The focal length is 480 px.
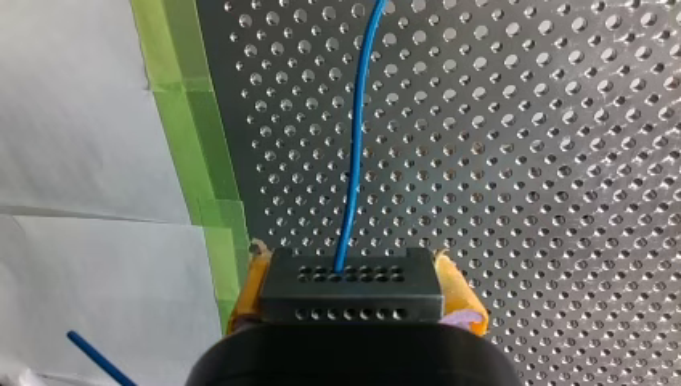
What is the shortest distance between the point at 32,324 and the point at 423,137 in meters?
0.491

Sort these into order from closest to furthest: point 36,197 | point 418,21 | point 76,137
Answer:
1. point 418,21
2. point 76,137
3. point 36,197

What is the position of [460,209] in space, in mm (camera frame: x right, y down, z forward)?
(92, 3, 379)

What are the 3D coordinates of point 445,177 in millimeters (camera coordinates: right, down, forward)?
(79, -22, 369)

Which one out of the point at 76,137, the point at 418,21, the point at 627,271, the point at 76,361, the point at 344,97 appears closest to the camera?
the point at 418,21

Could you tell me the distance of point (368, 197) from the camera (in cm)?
38.7

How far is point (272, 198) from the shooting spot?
15.84 inches

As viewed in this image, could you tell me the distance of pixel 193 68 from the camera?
362 mm

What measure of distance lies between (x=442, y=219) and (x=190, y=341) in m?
0.297

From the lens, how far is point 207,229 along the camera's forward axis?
42.8 cm

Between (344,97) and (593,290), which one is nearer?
(344,97)

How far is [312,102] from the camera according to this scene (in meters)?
0.358

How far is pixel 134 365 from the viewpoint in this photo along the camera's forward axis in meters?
0.548

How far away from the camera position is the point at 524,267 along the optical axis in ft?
1.293

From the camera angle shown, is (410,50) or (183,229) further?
(183,229)

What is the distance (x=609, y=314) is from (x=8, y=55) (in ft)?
1.736

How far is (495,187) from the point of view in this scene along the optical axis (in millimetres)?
366

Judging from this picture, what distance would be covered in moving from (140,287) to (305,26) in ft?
1.006

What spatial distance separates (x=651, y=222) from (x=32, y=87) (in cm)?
49.4

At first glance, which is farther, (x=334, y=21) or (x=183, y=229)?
(x=183, y=229)

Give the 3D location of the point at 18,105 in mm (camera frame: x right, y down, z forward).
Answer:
(-272, -85, 406)

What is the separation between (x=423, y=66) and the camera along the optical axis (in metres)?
0.334

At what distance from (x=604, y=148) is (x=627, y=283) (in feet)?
0.392
